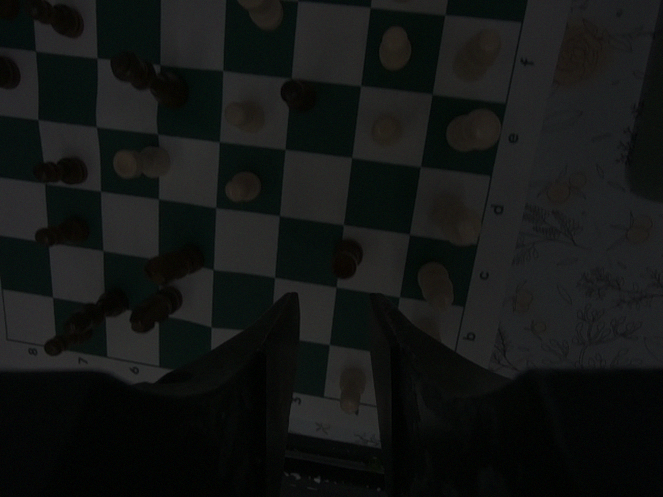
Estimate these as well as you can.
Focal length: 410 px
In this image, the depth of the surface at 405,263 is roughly 23.0 cm.
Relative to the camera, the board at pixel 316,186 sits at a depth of 22.5 cm.
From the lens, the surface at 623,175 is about 20.6 cm away.
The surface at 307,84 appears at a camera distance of 20.5 cm.
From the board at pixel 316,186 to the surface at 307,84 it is 5.3 cm.
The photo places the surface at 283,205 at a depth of 23.0 cm.
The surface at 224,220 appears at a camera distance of 23.6 cm.
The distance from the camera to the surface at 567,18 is 19.3 cm.
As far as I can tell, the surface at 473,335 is 23.5 cm from the camera.
